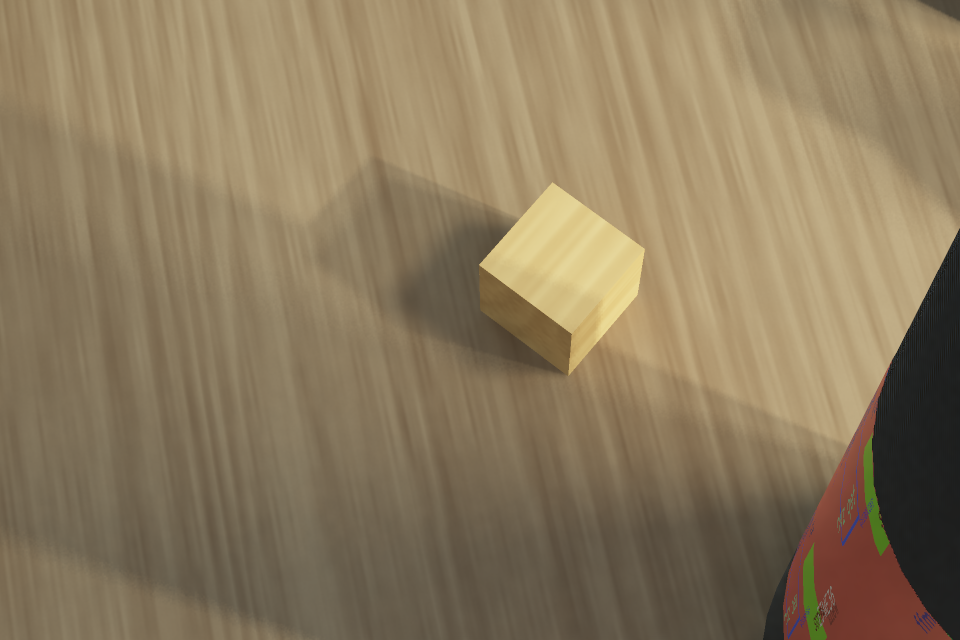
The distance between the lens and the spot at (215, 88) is 53.9 centimeters.
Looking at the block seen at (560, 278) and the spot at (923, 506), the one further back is the block seen at (560, 278).
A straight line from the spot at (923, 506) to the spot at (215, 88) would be 28.9 centimeters long.
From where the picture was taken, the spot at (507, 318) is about 50.3 centimeters away.
